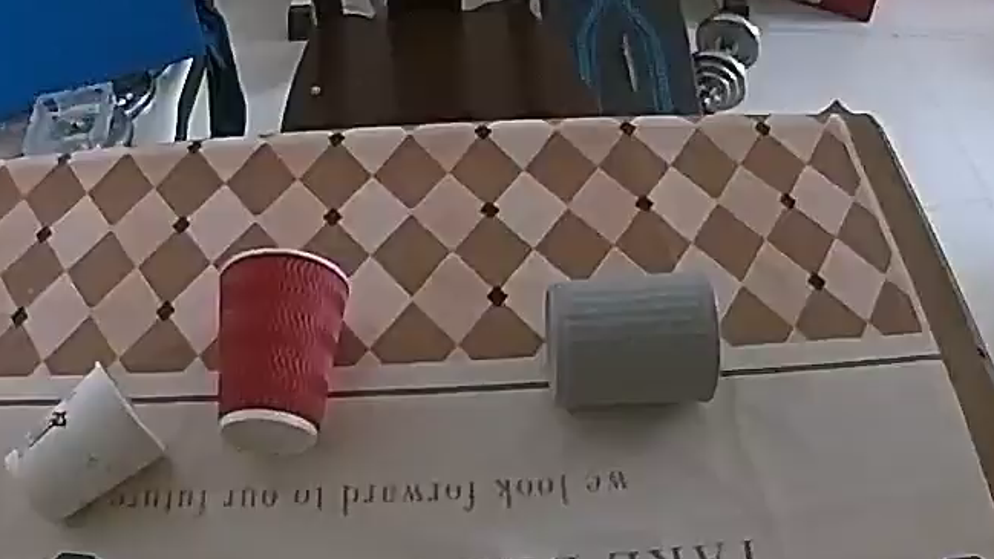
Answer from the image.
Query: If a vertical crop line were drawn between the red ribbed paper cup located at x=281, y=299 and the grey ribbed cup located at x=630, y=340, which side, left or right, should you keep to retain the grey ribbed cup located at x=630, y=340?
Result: right
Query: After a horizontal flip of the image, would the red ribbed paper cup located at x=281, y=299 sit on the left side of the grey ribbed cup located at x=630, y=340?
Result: no
